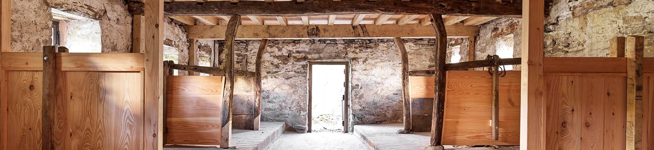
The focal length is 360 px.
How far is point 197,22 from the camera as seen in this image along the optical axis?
5.90m

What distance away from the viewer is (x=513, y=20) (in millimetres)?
4801

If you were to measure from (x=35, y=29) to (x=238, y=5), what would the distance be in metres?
1.77

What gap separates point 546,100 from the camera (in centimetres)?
189

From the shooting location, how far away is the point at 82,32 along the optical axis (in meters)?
3.76

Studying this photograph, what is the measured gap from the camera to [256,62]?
6.14m

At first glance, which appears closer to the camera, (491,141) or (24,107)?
(24,107)

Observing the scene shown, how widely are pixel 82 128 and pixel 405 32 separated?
4.59 meters

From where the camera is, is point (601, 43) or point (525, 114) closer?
point (525, 114)

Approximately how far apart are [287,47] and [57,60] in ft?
17.3

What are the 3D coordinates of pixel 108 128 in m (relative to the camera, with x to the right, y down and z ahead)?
(-1.18, 0.29, 1.93)

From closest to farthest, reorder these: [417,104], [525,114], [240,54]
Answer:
1. [525,114]
2. [417,104]
3. [240,54]

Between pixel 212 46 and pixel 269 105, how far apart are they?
161 centimetres

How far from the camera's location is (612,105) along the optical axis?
6.42ft

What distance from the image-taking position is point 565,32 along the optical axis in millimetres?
3820

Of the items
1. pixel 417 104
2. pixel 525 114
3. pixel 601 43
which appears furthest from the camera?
pixel 417 104

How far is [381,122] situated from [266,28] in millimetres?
3069

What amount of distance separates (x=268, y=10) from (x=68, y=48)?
212 centimetres

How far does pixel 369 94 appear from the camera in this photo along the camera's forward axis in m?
7.18

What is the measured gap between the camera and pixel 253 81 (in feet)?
20.0

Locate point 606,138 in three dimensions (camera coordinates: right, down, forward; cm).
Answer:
(155, 35, 197)

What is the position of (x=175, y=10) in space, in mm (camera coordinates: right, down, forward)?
(-1691, -713, 3963)

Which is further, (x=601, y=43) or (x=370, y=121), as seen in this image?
(x=370, y=121)
